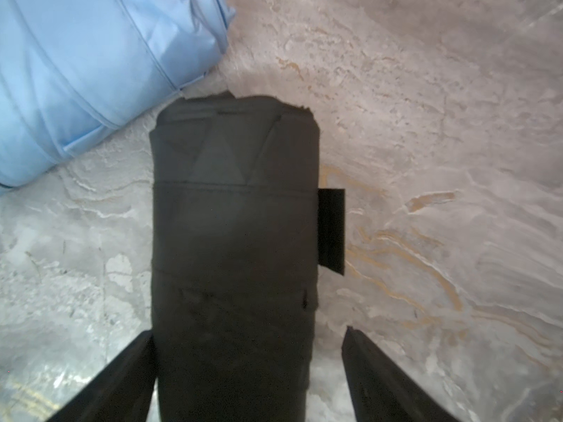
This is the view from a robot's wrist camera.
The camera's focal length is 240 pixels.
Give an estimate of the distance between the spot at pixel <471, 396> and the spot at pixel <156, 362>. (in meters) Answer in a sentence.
The spot at pixel <471, 396> and the spot at pixel <156, 362> sit about 0.147 meters from each other.
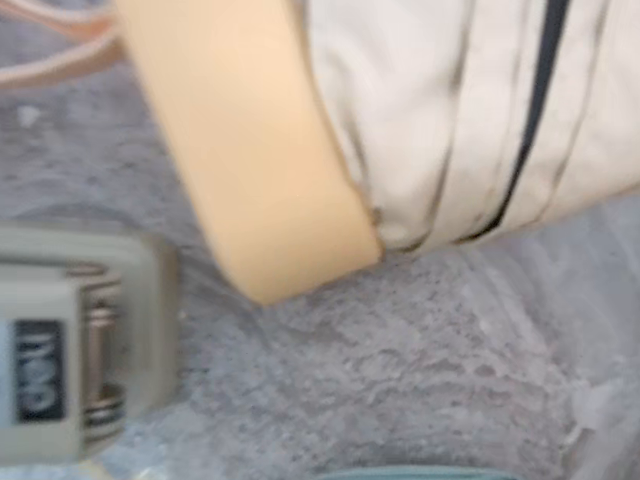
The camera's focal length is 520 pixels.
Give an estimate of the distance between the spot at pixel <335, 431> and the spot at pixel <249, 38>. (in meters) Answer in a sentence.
The spot at pixel <335, 431> and the spot at pixel <249, 38> sit about 0.069 meters from each other.
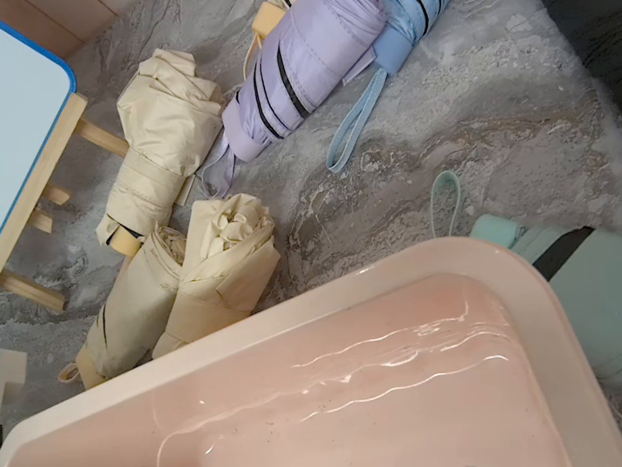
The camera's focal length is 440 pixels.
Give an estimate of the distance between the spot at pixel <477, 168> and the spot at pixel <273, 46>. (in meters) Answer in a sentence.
The spot at pixel <477, 168> and the spot at pixel <273, 46> sit about 0.172 meters from each other.
